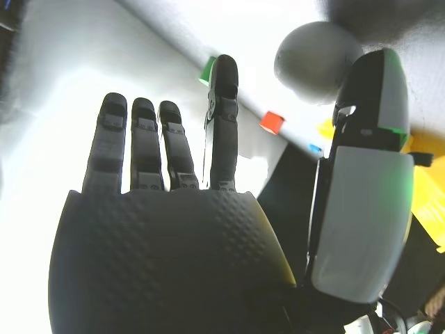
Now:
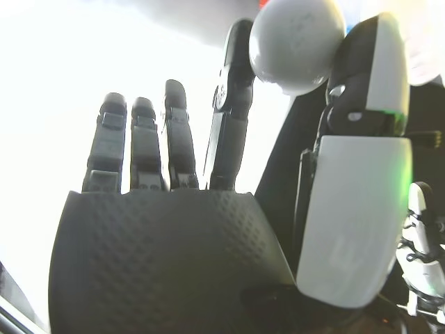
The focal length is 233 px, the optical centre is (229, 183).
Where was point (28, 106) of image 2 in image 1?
[71, 148]
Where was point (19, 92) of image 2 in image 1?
[69, 137]
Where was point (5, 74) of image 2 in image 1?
[66, 122]
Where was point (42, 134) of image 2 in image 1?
[70, 172]
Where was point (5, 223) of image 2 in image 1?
out of view
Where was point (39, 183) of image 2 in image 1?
[47, 213]
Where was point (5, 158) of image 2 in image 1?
[30, 185]
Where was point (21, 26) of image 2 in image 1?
[95, 94]
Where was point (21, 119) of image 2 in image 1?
[61, 157]
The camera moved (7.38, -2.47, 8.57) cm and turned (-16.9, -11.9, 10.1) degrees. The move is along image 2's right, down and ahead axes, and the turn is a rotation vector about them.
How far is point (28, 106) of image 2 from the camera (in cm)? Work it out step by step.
In image 1: (71, 148)
Lens distortion: too large to triangulate
Estimated depth: about 29.0 cm
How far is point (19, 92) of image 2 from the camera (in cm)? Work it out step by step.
In image 1: (69, 137)
Lens distortion: too large to triangulate
Estimated depth: about 27.8 cm
